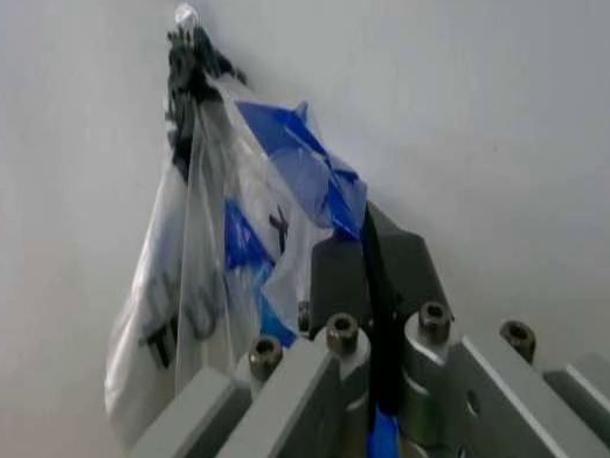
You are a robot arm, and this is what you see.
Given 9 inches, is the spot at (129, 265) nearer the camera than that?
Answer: No
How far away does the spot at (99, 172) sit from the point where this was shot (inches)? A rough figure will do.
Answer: Approx. 18 inches
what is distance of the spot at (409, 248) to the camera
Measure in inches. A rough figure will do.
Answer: Approx. 5 inches
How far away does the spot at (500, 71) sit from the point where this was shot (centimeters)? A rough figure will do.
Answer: Approx. 28 centimeters
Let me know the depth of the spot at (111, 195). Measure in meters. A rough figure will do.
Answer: Approx. 0.45 meters
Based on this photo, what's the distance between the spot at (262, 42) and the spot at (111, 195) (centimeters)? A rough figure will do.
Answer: Approx. 24 centimeters
